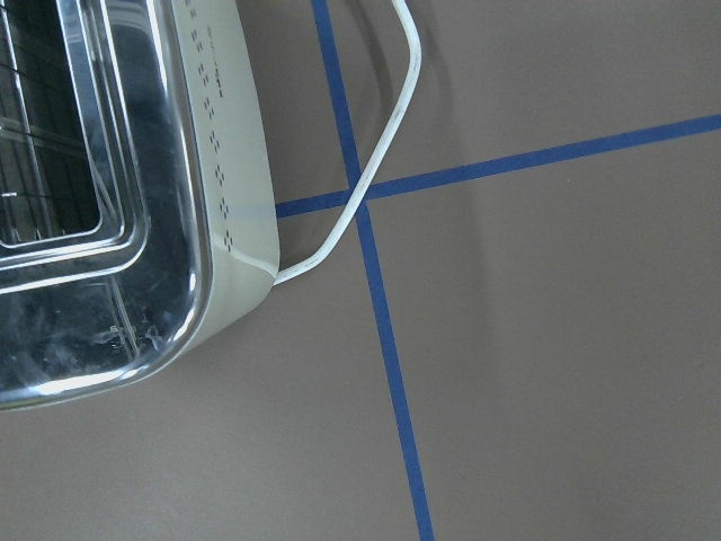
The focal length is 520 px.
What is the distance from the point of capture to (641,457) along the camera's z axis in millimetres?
366

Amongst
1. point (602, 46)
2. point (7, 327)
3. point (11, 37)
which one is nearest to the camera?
point (7, 327)

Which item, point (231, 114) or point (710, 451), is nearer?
point (231, 114)

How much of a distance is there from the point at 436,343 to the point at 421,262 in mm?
57

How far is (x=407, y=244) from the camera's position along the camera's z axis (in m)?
0.36

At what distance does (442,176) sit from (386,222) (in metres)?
0.05

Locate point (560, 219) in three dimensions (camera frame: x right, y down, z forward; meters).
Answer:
(0.136, -0.036, 0.356)

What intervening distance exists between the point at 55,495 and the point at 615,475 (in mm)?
399

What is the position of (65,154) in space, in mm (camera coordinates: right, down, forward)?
(-134, -54, 238)

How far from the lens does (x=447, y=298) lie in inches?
14.20

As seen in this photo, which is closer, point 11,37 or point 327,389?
point 11,37

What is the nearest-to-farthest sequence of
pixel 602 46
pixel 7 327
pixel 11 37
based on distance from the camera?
pixel 7 327
pixel 11 37
pixel 602 46

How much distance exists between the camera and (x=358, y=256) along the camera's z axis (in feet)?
1.18

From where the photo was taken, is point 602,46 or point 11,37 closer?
point 11,37

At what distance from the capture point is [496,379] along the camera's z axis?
36.4 cm

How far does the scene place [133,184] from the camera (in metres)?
0.18

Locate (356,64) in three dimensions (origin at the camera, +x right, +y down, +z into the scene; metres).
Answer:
(-0.003, -0.139, 0.351)

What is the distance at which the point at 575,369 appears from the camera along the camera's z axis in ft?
1.19

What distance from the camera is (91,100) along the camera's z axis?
17.5 centimetres

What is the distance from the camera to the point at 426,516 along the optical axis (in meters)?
0.37

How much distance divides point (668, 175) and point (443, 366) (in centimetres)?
20.0

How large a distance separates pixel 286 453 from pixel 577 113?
308 millimetres

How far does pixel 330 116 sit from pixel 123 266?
0.694ft
